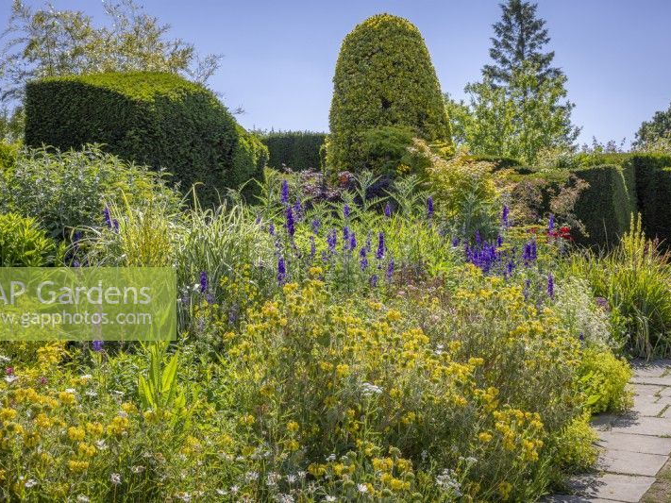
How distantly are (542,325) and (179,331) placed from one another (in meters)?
2.32

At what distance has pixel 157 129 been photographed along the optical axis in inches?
328

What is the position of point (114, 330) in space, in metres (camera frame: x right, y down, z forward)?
(-1.46, 0.52, 4.80)

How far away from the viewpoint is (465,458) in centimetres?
307

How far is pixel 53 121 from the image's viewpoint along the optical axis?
8.67m

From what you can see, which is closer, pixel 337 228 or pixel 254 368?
pixel 254 368

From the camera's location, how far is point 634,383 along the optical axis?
6110mm

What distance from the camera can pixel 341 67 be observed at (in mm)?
11759

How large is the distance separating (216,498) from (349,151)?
9221 millimetres

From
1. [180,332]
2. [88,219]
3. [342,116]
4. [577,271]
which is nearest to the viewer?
[180,332]

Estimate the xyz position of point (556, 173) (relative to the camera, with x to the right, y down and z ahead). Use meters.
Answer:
(3.34, -1.18, 11.07)

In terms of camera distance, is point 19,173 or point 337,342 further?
point 19,173

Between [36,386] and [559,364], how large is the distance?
263 cm

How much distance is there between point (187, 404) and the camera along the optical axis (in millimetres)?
3643

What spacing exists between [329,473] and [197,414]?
110 centimetres

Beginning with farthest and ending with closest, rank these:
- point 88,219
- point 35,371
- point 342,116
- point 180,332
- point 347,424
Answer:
point 342,116 > point 88,219 > point 180,332 > point 35,371 > point 347,424

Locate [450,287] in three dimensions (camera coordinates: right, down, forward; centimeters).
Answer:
(96, 30, 609)

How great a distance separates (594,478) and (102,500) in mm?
2641

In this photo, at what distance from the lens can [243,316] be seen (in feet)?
15.8

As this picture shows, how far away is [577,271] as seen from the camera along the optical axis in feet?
25.3

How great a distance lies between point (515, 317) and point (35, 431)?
2637 millimetres

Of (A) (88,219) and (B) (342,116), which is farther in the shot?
(B) (342,116)

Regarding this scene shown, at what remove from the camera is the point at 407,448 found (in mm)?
3345
